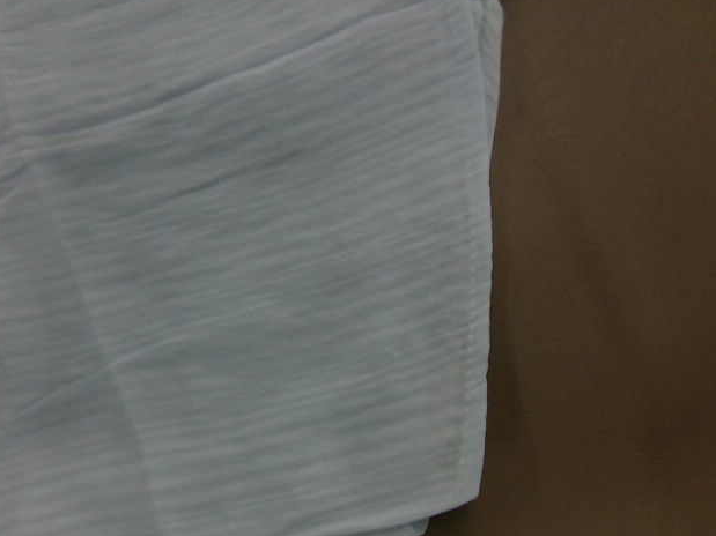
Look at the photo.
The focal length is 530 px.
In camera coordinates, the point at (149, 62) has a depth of 7 inches.
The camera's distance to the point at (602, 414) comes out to 7 inches.
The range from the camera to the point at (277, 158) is 7 inches.
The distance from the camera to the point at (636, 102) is 7 inches.
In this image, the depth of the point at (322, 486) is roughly 7 inches.
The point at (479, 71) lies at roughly 7 inches from the camera.
